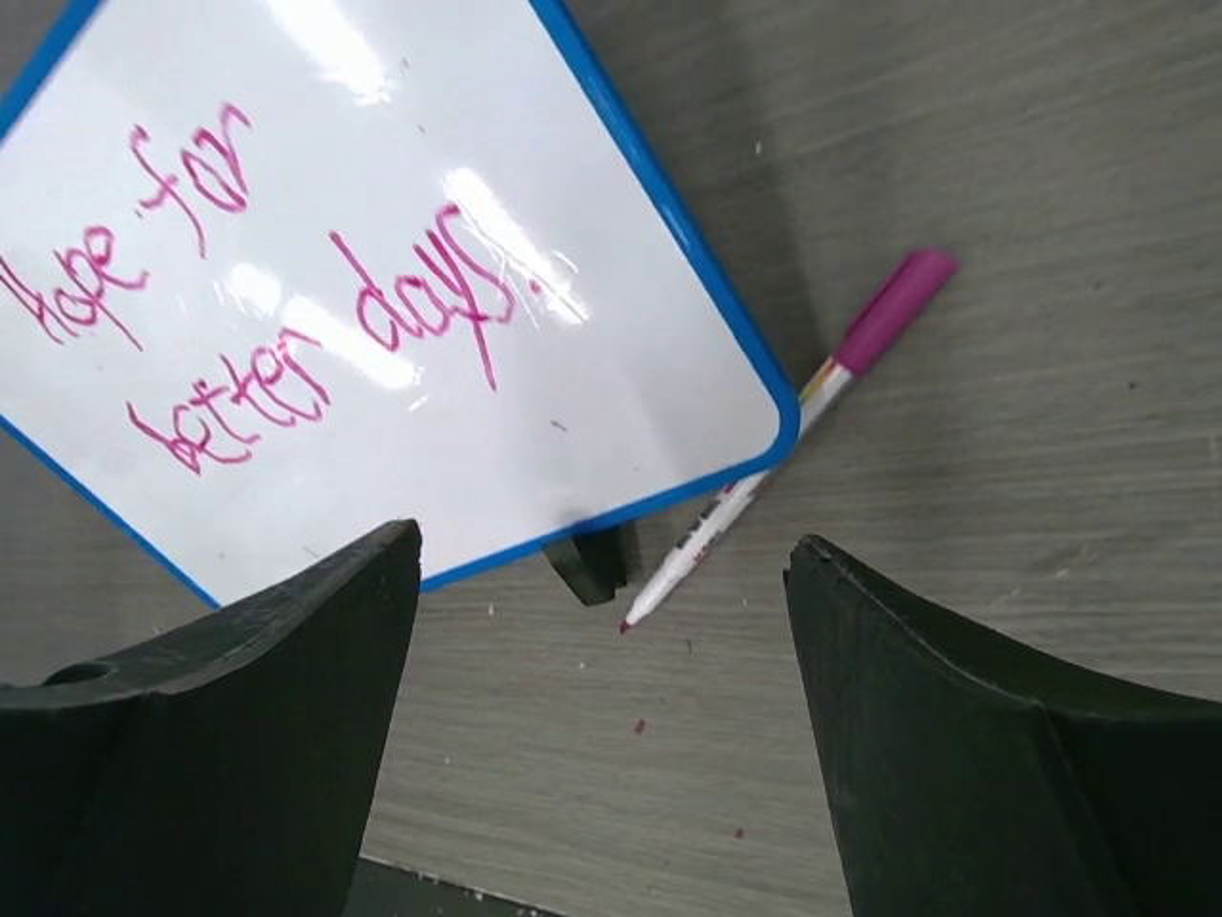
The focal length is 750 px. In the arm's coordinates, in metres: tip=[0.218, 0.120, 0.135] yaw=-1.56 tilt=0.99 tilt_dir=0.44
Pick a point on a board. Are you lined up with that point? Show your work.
Board: pixel (354, 266)
Spot straight below the gripper: (796, 508)
Error right in the image ≈ -0.109 m
Error up in the image ≈ 0.075 m
Image right, in the arm's axes = (cos(yaw), sin(yaw)) = (cos(-1.56), sin(-1.56)) = (0.011, -1.000)
Image up, in the arm's axes = (-sin(yaw), cos(yaw)) = (1.000, 0.011)
Move = error right · image right + error up · image up = -0.109 · (0.011, -1.000) + 0.075 · (1.000, 0.011) = (0.074, 0.110) m
Target = tip + move = (0.218, 0.120) + (0.074, 0.110) = (0.292, 0.230) m
Distance to move = √(0.074² + 0.110²) = 0.133 m
Lined up (within 0.02 m)? 0.133 ≥ 0.02, so no
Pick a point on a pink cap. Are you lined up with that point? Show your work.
Pink cap: pixel (927, 268)
Spot straight below the gripper: (796, 508)
Error right in the image ≈ 0.042 m
Error up in the image ≈ 0.074 m
Image right, in the arm's axes = (cos(yaw), sin(yaw)) = (cos(-1.56), sin(-1.56)) = (0.011, -1.000)
Image up, in the arm's axes = (-sin(yaw), cos(yaw)) = (1.000, 0.011)
Move = error right · image right + error up · image up = 0.042 · (0.011, -1.000) + 0.074 · (1.000, 0.011) = (0.074, -0.041) m
Target = tip + move = (0.218, 0.120) + (0.074, -0.041) = (0.292, 0.079) m
Distance to move = √(0.074² + (-0.041)²) = 0.085 m
Lined up (within 0.02 m)? 0.085 ≥ 0.02, so no
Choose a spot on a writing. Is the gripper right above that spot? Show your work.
Writing: pixel (218, 425)
Spot straight below the gripper: (796, 508)
Error right in the image ≈ -0.191 m
Error up in the image ≈ 0.027 m
Image right, in the arm's axes = (cos(yaw), sin(yaw)) = (cos(-1.56), sin(-1.56)) = (0.011, -1.000)
Image up, in the arm's axes = (-sin(yaw), cos(yaw)) = (1.000, 0.011)
Move = error right · image right + error up · image up = -0.191 · (0.011, -1.000) + 0.027 · (1.000, 0.011) = (0.025, 0.191) m
Target = tip + move = (0.218, 0.120) + (0.025, 0.191) = (0.243, 0.311) m
Distance to move = √(0.025² + 0.191²) = 0.193 m
Lined up (within 0.02 m)? 0.193 ≥ 0.02, so no
